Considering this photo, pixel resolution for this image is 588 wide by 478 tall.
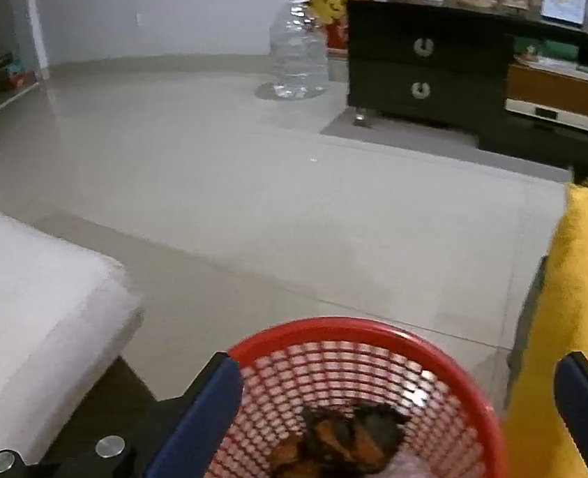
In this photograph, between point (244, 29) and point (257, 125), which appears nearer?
point (257, 125)

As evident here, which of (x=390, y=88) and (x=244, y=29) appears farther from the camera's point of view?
(x=244, y=29)

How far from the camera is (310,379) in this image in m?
0.324

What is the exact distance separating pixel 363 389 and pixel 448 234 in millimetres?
705

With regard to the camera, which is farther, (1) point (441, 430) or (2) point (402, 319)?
(2) point (402, 319)

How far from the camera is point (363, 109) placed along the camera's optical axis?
4.552 ft

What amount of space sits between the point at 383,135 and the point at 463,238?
0.540m

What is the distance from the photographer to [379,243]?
0.959 m

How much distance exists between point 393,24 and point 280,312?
2.842ft

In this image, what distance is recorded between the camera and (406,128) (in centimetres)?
136.4

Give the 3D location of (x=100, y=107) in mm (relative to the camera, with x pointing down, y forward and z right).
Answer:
(-644, 1966, -1009)

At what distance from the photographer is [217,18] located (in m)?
1.925

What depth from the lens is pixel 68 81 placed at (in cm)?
258.4

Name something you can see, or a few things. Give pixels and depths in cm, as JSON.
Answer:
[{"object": "red basket", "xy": [465, 395], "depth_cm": 24.2}]

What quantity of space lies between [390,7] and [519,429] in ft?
3.781

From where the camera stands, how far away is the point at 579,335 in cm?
26.9

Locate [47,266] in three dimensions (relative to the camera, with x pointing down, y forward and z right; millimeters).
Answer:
(24, 373, -246)

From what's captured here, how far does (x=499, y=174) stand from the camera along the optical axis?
1.113 meters
